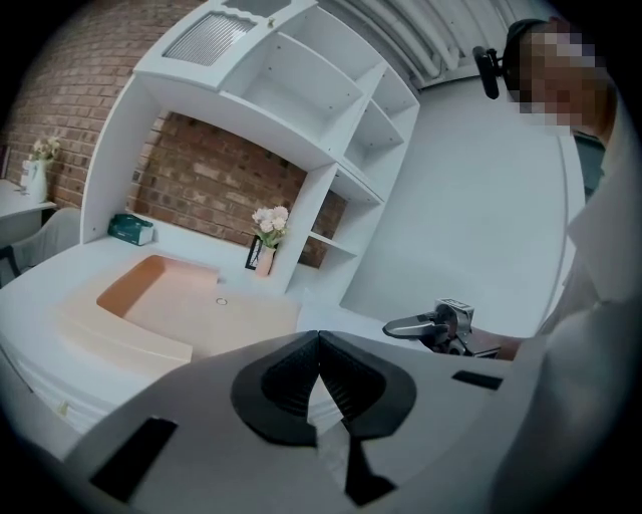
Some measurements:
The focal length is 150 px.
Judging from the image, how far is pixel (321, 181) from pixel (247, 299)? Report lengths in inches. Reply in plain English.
I'd say 18.0 inches.
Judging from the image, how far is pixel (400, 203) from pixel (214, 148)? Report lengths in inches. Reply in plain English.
I'd say 41.9 inches.
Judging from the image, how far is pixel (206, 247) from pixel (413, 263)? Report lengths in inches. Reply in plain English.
I'd say 39.6 inches.
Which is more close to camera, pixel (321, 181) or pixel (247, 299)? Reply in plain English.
Pixel (247, 299) sits closer.
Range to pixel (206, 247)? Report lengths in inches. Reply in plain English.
The depth is 21.3 inches.
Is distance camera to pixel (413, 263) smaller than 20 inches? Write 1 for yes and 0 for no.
0
